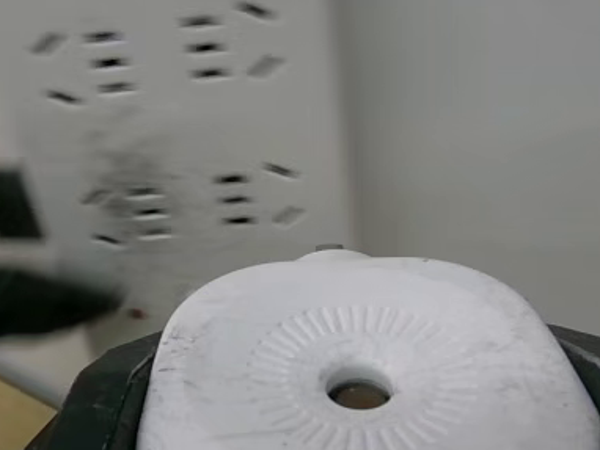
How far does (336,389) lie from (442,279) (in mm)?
25

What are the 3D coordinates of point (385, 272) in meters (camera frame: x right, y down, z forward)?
(0.013, 0.007, 0.095)

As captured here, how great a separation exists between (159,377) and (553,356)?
0.05 m

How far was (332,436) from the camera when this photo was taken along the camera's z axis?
2.60 inches

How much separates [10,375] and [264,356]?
0.45 m

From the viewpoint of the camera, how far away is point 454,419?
0.222 feet

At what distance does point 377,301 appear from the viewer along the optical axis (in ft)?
0.29

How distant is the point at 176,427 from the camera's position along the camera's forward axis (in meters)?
0.07

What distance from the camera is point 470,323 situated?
83mm

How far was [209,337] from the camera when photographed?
0.08m

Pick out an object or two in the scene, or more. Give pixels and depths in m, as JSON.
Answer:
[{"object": "mosquito repellent heater", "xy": [368, 447], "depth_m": 0.065}]

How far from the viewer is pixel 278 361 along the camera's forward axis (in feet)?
0.25

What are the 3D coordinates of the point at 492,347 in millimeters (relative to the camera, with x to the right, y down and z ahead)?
(25, 16, 78)

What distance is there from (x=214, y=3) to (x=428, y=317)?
103 millimetres

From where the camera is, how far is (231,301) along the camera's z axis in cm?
8.8
